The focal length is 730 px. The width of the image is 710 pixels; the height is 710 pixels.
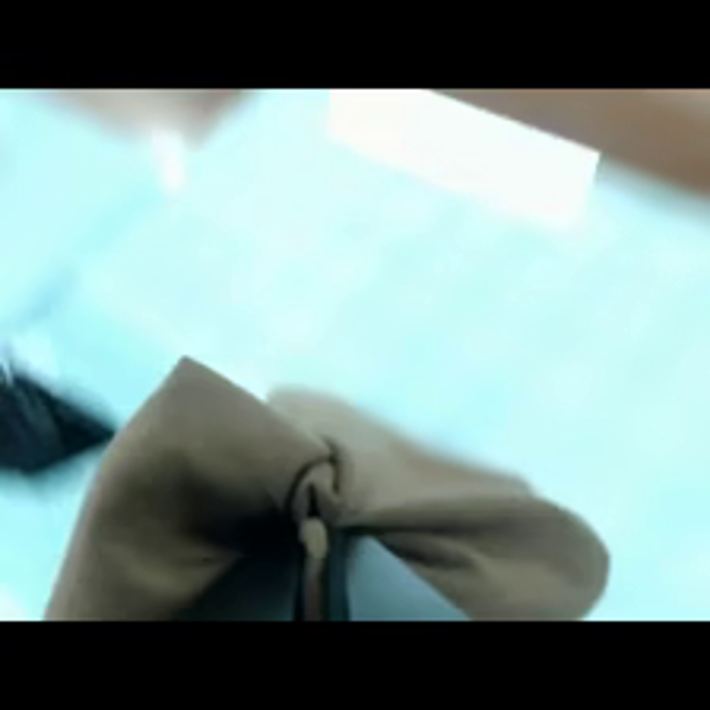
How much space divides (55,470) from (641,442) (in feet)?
1.69

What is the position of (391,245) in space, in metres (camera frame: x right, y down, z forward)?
(0.078, -0.139, 0.677)

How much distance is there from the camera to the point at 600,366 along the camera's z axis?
568mm

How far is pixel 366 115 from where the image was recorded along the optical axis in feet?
2.46

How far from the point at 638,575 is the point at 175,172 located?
0.61 m

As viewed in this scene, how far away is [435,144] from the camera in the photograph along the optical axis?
707 millimetres

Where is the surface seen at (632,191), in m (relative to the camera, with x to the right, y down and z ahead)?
(0.275, -0.172, 0.618)

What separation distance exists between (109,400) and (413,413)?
304mm

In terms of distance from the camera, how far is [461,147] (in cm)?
69.5

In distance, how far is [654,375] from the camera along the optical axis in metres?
0.55

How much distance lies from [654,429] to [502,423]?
0.11m

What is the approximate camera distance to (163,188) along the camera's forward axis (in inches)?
31.79

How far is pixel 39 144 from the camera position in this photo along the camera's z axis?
91.3 cm

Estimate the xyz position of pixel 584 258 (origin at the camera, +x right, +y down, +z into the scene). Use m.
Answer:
(0.233, -0.115, 0.612)

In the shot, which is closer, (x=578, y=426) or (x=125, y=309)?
(x=578, y=426)

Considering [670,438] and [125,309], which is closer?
[670,438]

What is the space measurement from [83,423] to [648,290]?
1.704 ft

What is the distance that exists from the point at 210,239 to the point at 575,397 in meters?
0.40

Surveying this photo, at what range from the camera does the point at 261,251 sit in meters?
0.72

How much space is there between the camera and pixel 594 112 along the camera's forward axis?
26.15 inches
